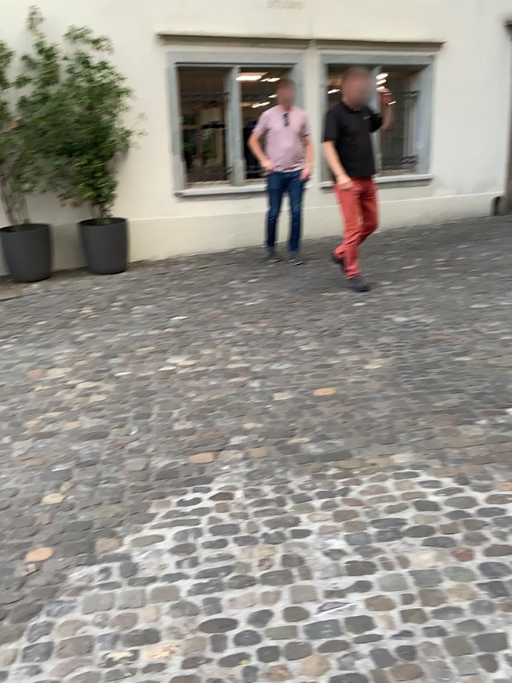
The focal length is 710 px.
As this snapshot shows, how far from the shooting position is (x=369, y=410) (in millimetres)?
3717

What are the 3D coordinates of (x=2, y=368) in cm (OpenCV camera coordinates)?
(-169, 18, 471)

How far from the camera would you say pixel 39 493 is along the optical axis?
3.07m

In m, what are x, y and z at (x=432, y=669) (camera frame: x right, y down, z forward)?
(0.49, 0.91, 1.99)

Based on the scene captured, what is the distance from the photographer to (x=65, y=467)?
329 centimetres

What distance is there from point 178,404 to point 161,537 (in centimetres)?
132

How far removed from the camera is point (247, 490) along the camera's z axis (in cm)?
300

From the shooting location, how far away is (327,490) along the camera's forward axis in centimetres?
296

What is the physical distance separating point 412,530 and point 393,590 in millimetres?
362

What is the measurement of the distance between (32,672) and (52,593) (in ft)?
1.17

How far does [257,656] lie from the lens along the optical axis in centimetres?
207

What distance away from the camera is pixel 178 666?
2.06 meters

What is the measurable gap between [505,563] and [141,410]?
212 cm

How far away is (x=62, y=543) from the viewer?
270 cm

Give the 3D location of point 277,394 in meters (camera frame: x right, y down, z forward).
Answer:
(0.12, 0.30, 4.02)

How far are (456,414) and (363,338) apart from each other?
1331mm

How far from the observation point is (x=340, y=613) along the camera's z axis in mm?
2218
